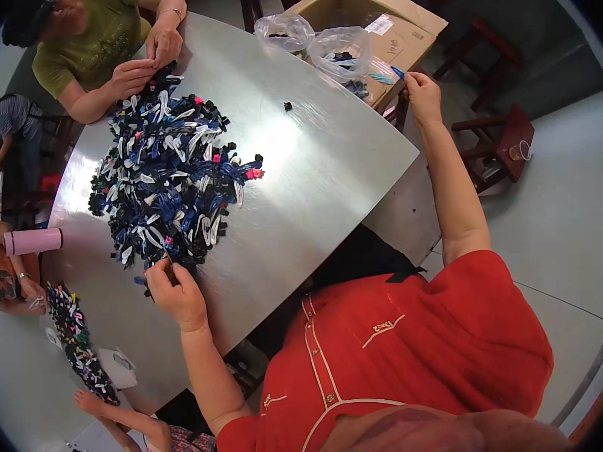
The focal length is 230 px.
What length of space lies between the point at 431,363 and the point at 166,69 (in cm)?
63.1

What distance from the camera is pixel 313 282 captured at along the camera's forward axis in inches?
20.11

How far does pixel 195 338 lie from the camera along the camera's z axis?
12.62 inches

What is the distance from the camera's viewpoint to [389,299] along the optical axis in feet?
0.872

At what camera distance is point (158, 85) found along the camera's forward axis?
1.119 feet

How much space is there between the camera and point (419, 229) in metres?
1.078

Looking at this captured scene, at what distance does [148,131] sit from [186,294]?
0.288 meters

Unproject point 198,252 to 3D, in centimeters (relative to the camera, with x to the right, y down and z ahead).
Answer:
(-16.5, 4.2, 34.7)

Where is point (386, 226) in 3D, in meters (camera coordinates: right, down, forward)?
(0.403, 0.000, 1.047)

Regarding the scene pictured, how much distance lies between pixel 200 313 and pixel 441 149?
47.1 centimetres

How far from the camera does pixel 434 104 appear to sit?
1.020ft

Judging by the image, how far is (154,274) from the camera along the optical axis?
29.5 cm

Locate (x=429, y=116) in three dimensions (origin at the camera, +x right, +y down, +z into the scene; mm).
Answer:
(216, -185, 317)

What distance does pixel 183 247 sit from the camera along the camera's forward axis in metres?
0.343

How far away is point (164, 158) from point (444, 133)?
455mm

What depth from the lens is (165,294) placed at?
296 mm
